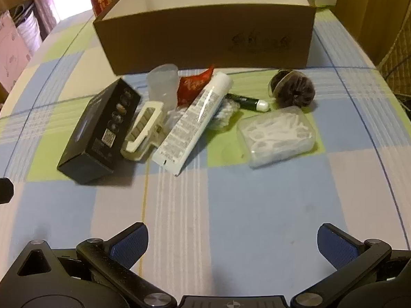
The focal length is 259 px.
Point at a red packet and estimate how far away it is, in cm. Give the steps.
Location: (194, 85)
Endpoints: (182, 76), (201, 90)
Span in the image = sqrt((201 - 182)^2 + (90 - 76)^2) = 24 px
True span: about 3.0 cm
Depth = focal length * true span / span in the image = 259 * 3.0 / 24 = 32.4 cm
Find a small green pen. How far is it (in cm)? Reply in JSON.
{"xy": [246, 102], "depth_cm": 34.0}
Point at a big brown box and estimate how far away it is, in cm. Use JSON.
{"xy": [206, 38], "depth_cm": 34.3}
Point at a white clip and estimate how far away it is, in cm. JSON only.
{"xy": [144, 128], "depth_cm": 30.3}
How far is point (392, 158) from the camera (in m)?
0.29
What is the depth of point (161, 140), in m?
0.32
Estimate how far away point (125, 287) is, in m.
0.06
